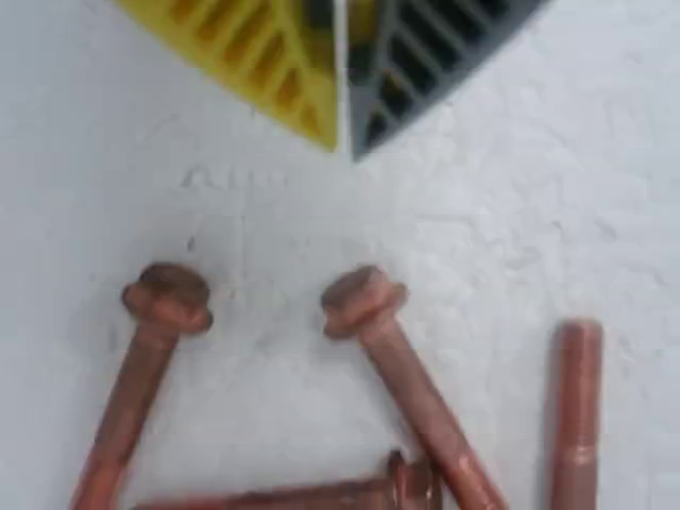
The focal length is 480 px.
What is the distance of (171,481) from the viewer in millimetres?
170

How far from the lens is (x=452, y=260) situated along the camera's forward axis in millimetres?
177

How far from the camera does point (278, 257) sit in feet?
0.581

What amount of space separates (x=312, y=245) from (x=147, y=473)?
0.325 feet

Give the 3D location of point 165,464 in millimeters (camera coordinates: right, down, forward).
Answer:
(-57, 76, 171)

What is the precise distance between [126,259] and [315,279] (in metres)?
0.069

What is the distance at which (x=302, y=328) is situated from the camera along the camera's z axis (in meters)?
0.176

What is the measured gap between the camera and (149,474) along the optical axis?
0.170 metres

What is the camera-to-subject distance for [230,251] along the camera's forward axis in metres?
0.177

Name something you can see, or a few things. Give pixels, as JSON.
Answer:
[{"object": "bolt", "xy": [419, 395]}]

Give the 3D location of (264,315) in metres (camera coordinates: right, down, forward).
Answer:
(-0.024, 0.024, 0.176)

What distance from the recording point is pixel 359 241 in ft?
0.581

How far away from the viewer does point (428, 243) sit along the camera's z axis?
17.7 centimetres

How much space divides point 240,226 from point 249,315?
32 mm
